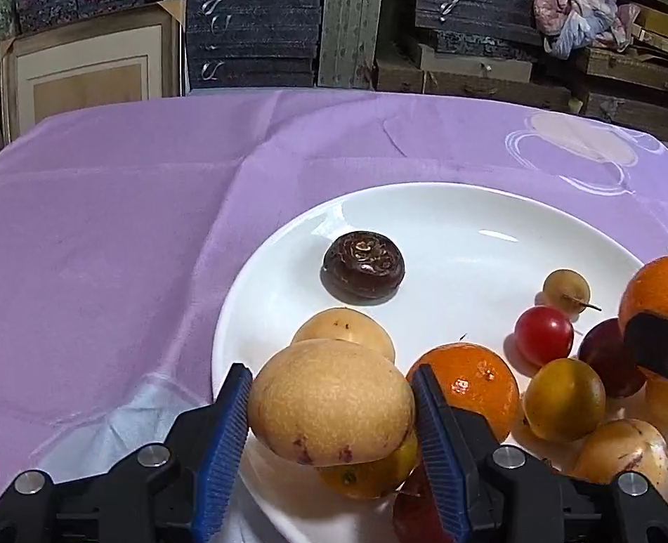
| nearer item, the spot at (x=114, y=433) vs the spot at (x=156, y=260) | The spot at (x=114, y=433). |
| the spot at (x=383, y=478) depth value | 0.14 m. |
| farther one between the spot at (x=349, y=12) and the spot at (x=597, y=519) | The spot at (x=349, y=12). |
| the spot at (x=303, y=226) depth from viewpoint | 0.24 m. |
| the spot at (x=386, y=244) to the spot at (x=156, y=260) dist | 0.15 m. |
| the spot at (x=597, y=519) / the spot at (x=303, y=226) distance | 0.21 m. |
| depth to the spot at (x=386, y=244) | 0.24 m. |
